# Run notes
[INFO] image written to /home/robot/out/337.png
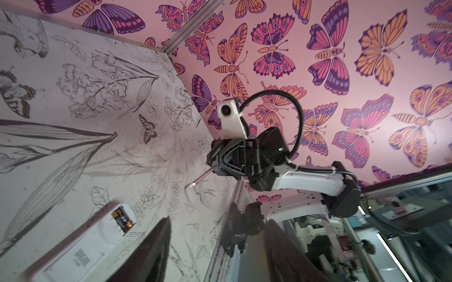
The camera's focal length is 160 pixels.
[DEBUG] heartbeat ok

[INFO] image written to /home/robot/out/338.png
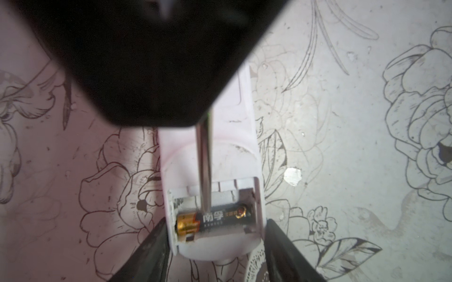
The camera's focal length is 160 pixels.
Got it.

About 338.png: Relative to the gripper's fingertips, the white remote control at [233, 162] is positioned 10 millimetres to the right, 38 millimetres up and 9 millimetres forward.
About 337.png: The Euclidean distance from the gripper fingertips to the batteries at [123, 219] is 303 millimetres.
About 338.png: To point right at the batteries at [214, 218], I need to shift 0 millimetres to the left and 5 millimetres up.
